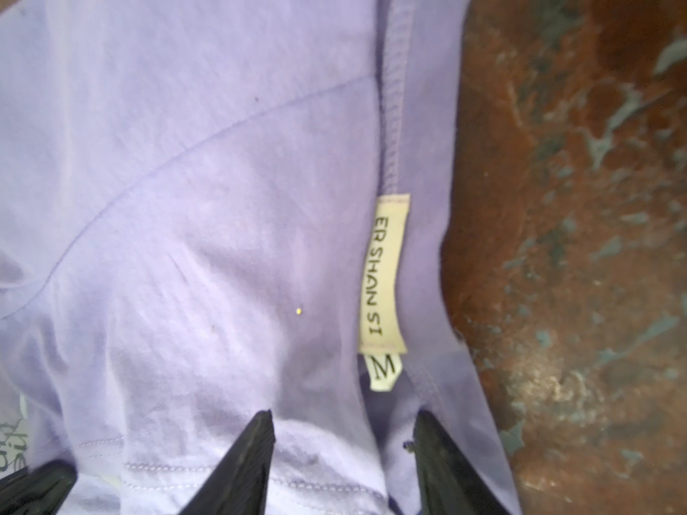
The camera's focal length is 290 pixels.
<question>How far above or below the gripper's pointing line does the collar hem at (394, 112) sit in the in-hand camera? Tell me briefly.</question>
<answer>Roughly 8.5 centimeters up.</answer>
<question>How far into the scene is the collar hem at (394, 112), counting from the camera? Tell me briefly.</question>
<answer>I'd estimate 7.6 centimeters.</answer>
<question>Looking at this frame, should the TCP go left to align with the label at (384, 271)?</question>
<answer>nope</answer>
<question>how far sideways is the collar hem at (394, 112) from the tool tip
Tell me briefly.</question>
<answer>Best guess: 1.5 centimeters to the right.</answer>
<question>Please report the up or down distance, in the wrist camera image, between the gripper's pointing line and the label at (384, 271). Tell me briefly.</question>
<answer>Go 4.6 centimeters up.</answer>
